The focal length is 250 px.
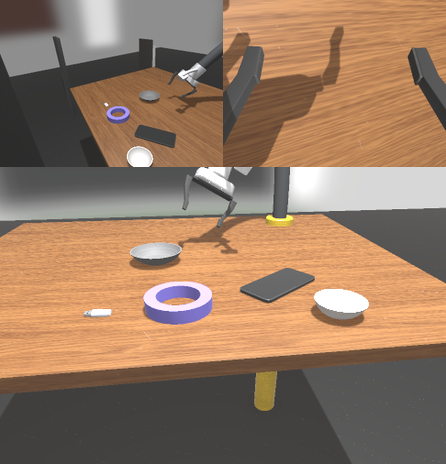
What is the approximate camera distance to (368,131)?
0.354 m

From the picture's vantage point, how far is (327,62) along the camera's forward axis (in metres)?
0.257

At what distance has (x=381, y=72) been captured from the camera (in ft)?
1.018

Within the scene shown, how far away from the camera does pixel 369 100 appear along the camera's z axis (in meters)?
0.324

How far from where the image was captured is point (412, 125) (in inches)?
16.19

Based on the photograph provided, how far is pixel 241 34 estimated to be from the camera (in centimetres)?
19.4
